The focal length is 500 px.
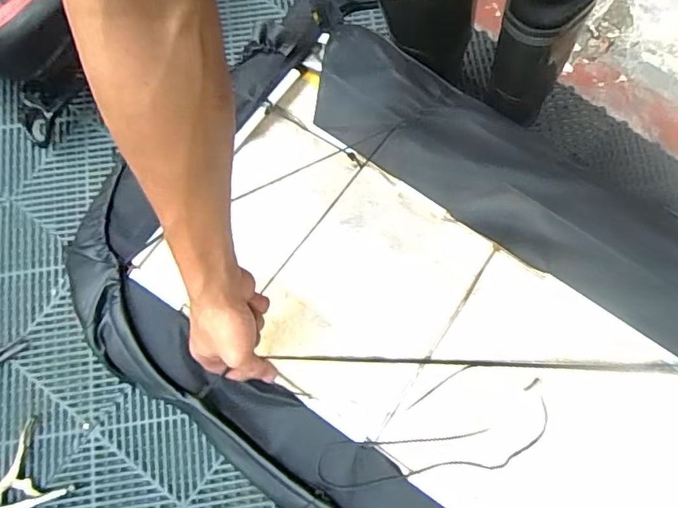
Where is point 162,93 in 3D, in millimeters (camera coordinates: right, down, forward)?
(-106, -99, 322)

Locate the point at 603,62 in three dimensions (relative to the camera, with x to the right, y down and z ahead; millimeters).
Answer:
(523, -377, 933)

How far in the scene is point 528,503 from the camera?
55.0 centimetres

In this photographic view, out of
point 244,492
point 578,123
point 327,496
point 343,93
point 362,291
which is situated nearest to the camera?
point 327,496

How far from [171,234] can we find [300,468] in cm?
31.7

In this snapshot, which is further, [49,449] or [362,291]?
[49,449]

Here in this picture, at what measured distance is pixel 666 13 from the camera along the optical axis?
3.071 ft

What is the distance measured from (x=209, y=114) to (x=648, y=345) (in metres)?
0.576

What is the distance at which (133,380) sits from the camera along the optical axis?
2.093 feet

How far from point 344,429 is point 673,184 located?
73.5 cm

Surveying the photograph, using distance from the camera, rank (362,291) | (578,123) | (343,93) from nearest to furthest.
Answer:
(362,291), (343,93), (578,123)

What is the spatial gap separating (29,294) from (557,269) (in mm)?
854

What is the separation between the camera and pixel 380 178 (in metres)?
0.685

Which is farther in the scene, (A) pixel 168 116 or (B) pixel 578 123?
(B) pixel 578 123

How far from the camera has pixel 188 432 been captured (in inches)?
33.51

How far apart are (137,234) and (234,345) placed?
0.899 feet

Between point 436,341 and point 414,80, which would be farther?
point 414,80

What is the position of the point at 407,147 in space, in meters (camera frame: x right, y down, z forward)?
(0.096, -0.145, 0.672)

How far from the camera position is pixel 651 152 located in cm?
87.6

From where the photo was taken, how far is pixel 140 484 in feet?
2.727

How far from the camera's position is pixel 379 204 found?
679 mm

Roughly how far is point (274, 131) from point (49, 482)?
64.1 centimetres

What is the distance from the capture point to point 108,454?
2.774 feet
